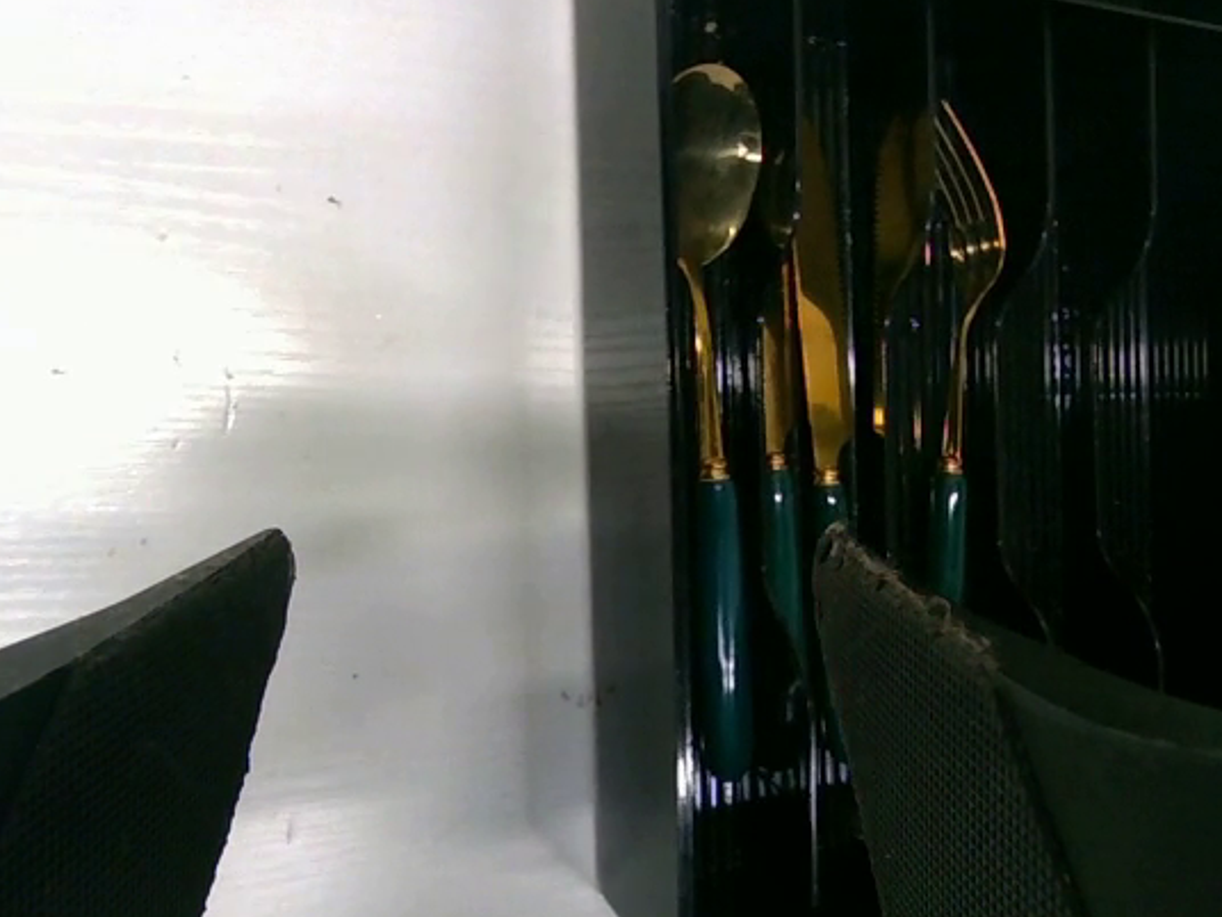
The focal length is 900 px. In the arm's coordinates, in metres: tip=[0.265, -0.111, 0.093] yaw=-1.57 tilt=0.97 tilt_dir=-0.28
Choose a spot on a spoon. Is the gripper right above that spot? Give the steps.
Spoon: pixel (717, 119)
Going straight down, the gripper lands at: (435, 522)
Gap right in the image ~ 0.059 m
Gap up in the image ~ 0.098 m
Image right, in the arm's axes = (cos(yaw), sin(yaw)) = (cos(-1.57), sin(-1.57)) = (0.001, -1.000)
Image up, in the arm's axes = (-sin(yaw), cos(yaw)) = (1.000, 0.001)
Move = gap right * image right + gap up * image up = 0.059 * (0.001, -1.000) + 0.098 * (1.000, 0.001) = (0.098, -0.059) m
Goal = tip + move = (0.265, -0.111) + (0.098, -0.059) = (0.363, -0.170) m
Distance to move = sqrt(0.098**2 + (-0.059)**2) = 0.114 m
Lined up (within 0.02 m)? 0.114 >= 0.02, so no
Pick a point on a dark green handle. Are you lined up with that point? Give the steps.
Dark green handle: pixel (723, 642)
Going straight down, the gripper lands at: (435, 522)
Gap right in the image ~ 0.072 m
Gap up in the image ~ -0.031 m
Image right, in the arm's axes = (cos(yaw), sin(yaw)) = (cos(-1.57), sin(-1.57)) = (0.001, -1.000)
Image up, in the arm's axes = (-sin(yaw), cos(yaw)) = (1.000, 0.001)
Move = gap right * image right + gap up * image up = 0.072 * (0.001, -1.000) + (-0.031) * (1.000, 0.001) = (-0.031, -0.072) m
Goal = tip + move = (0.265, -0.111) + (-0.031, -0.072) = (0.234, -0.183) m
Distance to move = sqrt((-0.031)**2 + (-0.072)**2) = 0.078 m
Lined up (within 0.02 m)? 0.078 >= 0.02, so no
